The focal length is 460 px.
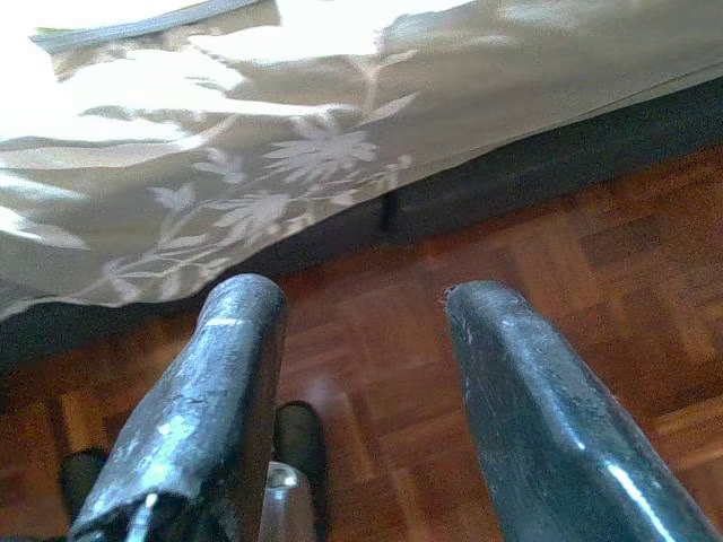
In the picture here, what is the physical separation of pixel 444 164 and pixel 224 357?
0.401 meters

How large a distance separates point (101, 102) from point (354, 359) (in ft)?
1.572

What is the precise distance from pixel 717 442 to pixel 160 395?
2.728 ft

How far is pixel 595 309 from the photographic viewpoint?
0.681 metres

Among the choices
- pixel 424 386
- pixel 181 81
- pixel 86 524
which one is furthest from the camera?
pixel 424 386

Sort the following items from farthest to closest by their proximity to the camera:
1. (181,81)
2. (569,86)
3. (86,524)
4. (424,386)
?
1. (424,386)
2. (569,86)
3. (181,81)
4. (86,524)

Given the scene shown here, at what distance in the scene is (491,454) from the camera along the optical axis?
8.2 cm

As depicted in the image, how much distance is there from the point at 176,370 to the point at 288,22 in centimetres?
30.4

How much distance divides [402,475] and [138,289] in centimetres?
45.6

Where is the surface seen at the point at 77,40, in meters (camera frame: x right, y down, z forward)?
(-0.186, -0.149, 0.298)

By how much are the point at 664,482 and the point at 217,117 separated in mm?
317

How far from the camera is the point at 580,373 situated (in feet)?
0.213

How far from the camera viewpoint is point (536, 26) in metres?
0.329

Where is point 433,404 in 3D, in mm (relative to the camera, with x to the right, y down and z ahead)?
(105, 203, 666)

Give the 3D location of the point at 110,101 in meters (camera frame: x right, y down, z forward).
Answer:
(-0.169, -0.111, 0.305)

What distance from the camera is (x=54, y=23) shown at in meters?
0.301

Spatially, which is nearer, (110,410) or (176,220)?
(176,220)

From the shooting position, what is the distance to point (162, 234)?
0.363 meters

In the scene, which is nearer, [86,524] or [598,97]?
[86,524]

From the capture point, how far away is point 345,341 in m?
0.683

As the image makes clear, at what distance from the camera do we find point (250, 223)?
0.405m

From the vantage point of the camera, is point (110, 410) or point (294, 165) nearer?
point (294, 165)

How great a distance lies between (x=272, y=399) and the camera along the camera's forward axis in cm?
8.4
